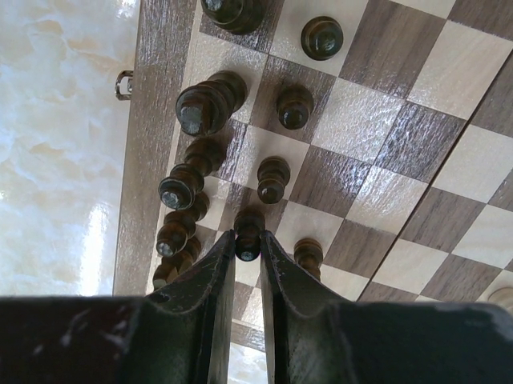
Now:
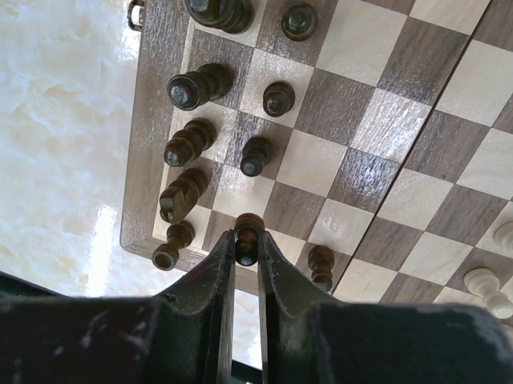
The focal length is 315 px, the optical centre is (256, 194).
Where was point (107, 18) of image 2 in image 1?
[93, 80]
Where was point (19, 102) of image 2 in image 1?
[4, 158]
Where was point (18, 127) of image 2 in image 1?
[3, 181]
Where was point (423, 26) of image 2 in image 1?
[421, 110]
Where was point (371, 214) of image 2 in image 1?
[366, 278]
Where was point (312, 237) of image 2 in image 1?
hidden
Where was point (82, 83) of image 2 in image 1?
[69, 141]
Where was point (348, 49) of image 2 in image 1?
[344, 128]
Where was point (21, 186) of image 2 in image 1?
[8, 237]
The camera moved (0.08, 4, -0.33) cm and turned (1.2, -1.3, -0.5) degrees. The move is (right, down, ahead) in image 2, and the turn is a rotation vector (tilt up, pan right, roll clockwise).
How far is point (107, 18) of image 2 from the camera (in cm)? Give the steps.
In image 1: (93, 80)
Lens distortion: small
Corrected for the turn = (93, 80) rotated by (-1.2, 1.3, 0.5) degrees = (104, 87)
Disparity in y = 87 − 18 = 69 px
Pixels from centre = 87 − 194 = -107 px
Depth = (focal length × move down − pixels from centre × move ahead) ÷ disparity = (315 × 4 − (-107) × (-0.33)) ÷ 69 = (1260 − 35.31) ÷ 69 = 1224.69 ÷ 69 = 17.7 cm
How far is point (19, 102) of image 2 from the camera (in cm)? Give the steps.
In image 1: (4, 158)
Lens distortion: small
Corrected for the turn = (4, 158) rotated by (-1.2, 1.3, 0.5) degrees = (16, 163)
Disparity in y = 163 − 102 = 61 px
Pixels from centre = 163 − 194 = -31 px
Depth = (focal length × move down − pixels from centre × move ahead) ÷ disparity = (315 × 4 − (-31) × (-0.33)) ÷ 61 = (1260 − 10.23) ÷ 61 = 1249.77 ÷ 61 = 20.5 cm
